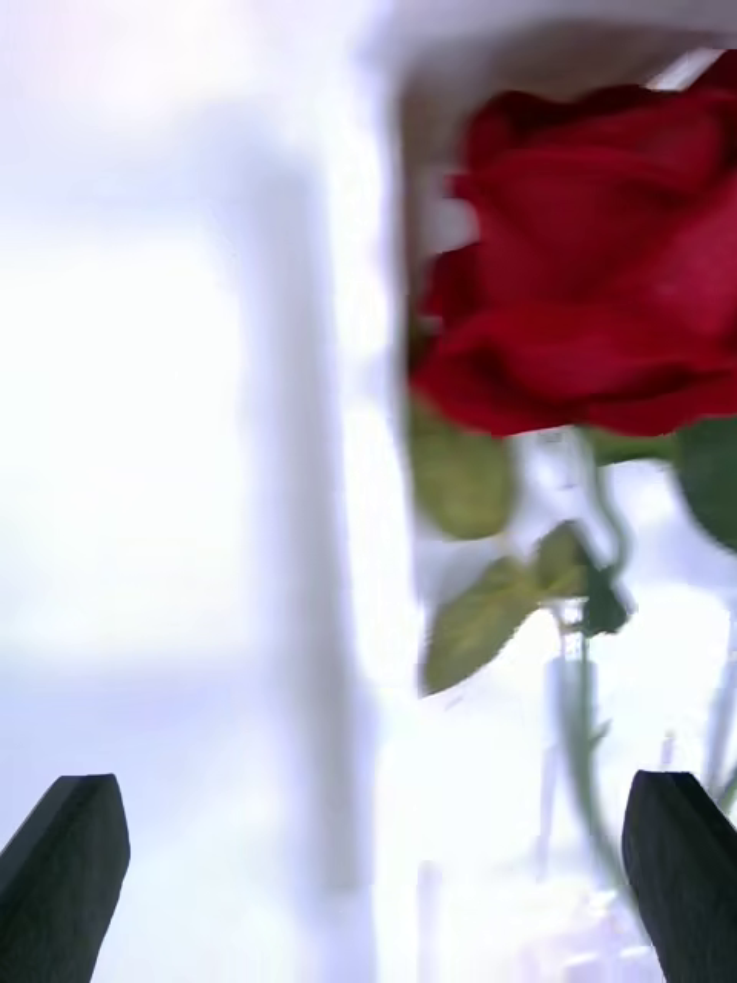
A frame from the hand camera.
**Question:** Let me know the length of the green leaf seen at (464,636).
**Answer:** ~0.053 meters.

